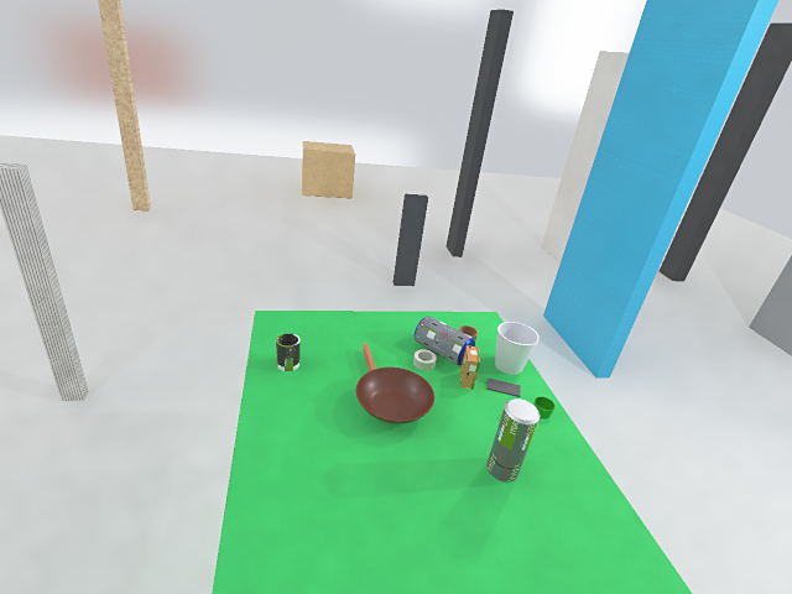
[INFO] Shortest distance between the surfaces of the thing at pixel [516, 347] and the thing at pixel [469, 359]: 5.5 centimetres
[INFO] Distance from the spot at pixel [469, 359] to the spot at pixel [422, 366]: 11.0 centimetres
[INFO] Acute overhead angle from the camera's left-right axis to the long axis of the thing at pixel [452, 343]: 39°
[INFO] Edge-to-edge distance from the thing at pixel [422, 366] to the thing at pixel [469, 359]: 5.4 centimetres
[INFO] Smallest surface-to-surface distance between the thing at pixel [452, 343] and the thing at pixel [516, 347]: 4.5 centimetres
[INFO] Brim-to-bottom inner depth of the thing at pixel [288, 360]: 5.6 centimetres
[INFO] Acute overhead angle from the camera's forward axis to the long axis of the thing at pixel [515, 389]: 81°
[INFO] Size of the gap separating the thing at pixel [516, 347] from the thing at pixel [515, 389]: 3.4 centimetres
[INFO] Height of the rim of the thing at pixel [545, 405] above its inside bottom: 1.8 centimetres
